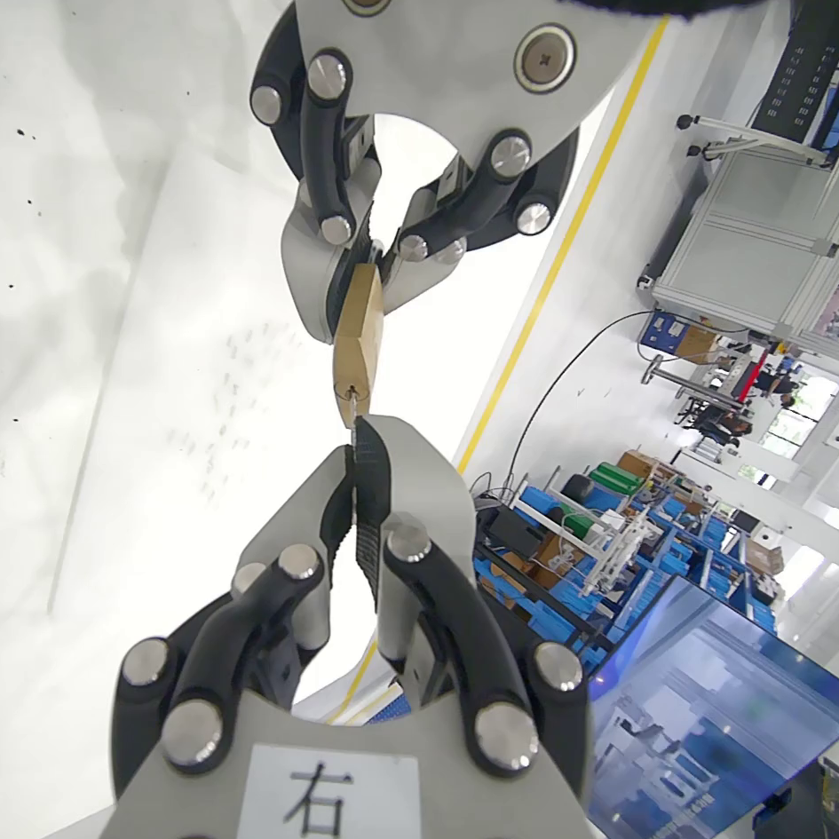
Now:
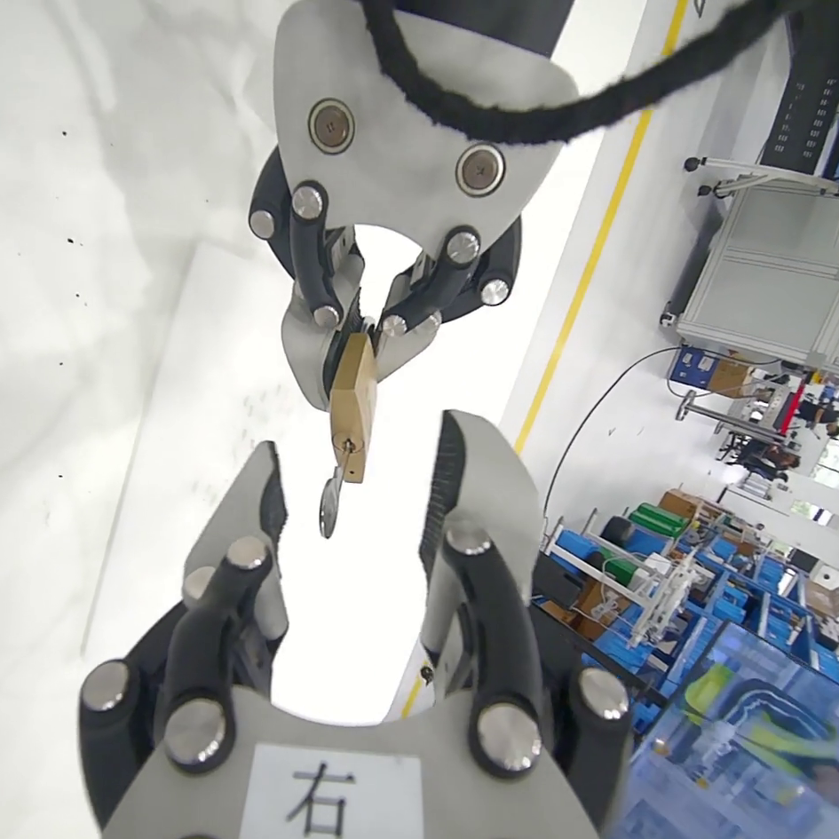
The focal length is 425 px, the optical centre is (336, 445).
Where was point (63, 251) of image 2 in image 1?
[13, 146]
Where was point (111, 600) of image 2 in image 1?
[80, 556]
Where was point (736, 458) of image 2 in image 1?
[692, 423]
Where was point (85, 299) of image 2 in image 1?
[41, 209]
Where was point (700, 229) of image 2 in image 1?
[686, 191]
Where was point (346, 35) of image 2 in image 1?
out of view
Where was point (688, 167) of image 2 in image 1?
[680, 125]
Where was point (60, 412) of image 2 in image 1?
[14, 346]
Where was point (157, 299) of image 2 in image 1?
[127, 214]
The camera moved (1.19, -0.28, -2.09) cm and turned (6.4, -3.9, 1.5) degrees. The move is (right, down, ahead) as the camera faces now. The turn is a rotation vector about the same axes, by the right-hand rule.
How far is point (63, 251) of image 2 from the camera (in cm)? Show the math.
Same point in image 1: (13, 146)
Lens distortion: too large to triangulate
Estimated depth ~ 19.6 cm
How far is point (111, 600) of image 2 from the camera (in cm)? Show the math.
Same point in image 1: (80, 556)
Lens distortion: too large to triangulate
Estimated depth ~ 28.8 cm
